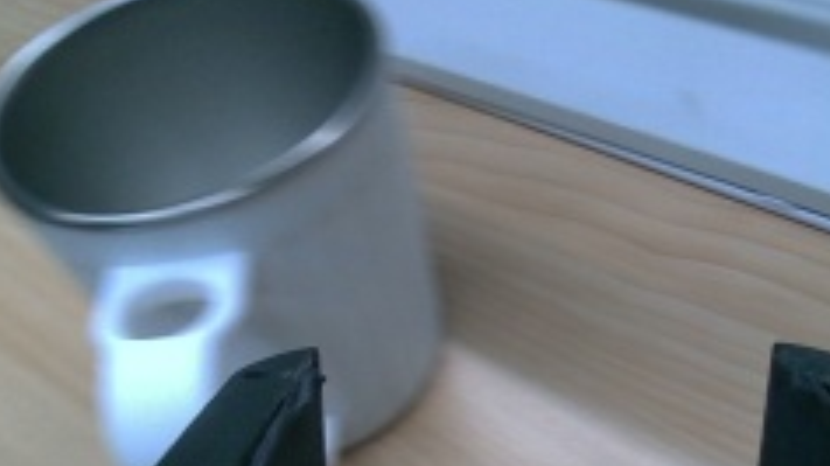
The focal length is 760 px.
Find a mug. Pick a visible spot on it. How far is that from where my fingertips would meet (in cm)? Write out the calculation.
Where the fingertips would meet: at (538, 387), depth ~ 11.2 cm
Mug: at (246, 222), depth ~ 13.8 cm
Ahead = object depth - fingertip depth = 13.8 - 11.2 = 2.6 cm
Right of the fingertips ~ -5.1 cm
Down from the fingertips ~ -2.8 cm
Straight-line distance = sqrt(ahead**2 + right**2 + down**2) = sqrt(2.6**2 + (-5.1)**2 + (-2.8)**2) = 6.4 cm
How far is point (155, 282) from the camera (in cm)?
14.0
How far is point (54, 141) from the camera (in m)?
0.165
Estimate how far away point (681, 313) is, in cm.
23.4
